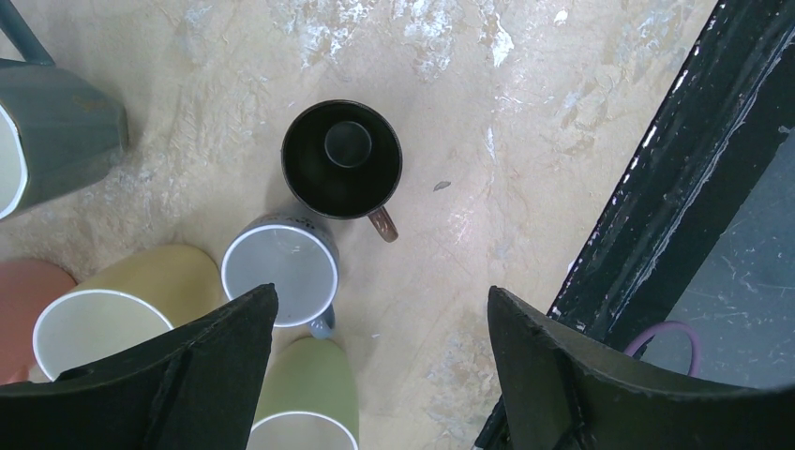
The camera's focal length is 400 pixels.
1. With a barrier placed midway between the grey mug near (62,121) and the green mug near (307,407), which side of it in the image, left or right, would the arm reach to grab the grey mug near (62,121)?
left
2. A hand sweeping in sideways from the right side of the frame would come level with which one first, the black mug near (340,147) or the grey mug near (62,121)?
the black mug
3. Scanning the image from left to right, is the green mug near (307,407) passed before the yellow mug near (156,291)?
no
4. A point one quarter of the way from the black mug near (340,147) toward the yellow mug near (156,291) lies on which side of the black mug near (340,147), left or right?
left
